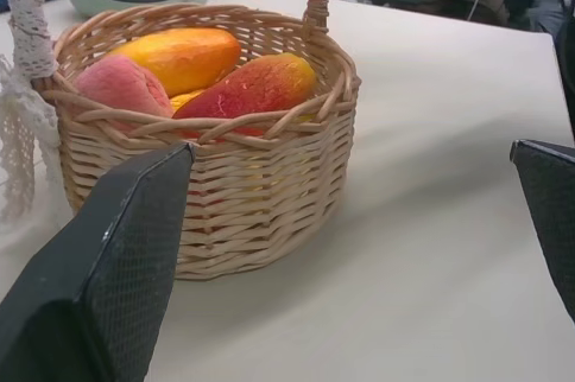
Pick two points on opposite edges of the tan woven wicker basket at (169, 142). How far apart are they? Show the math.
Physical size ≈ 14.8 cm
Opposite edges: (60, 147), (352, 135)
Size in the image = sqrt((352 - 60)^2 + (147 - 135)^2) = 292 px
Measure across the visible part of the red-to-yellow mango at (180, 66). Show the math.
Physical size ≈ 4.7 cm
Opposite edges: (170, 30), (187, 91)
Size in the image = sqrt((187 - 170)^2 + (91 - 30)^2) = 63 px
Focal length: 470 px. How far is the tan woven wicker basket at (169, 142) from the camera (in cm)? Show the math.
Distance = focal length * physical size / size in the image = 470 * 14.8 / 292 = 23.8 cm
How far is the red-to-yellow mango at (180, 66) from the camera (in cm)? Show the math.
Distance = focal length * physical size / size in the image = 470 * 4.7 / 63 = 35.1 cm
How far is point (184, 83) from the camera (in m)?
0.325
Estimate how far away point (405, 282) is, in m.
0.270
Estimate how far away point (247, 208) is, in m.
0.240
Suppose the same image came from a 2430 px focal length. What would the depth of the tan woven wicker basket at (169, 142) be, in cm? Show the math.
Distance = focal length * physical size / size in the image = 2430 * 14.8 / 292 = 123.2 cm
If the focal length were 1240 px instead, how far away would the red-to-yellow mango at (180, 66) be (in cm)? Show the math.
Distance = focal length * physical size / size in the image = 1240 * 4.7 / 63 = 92.5 cm
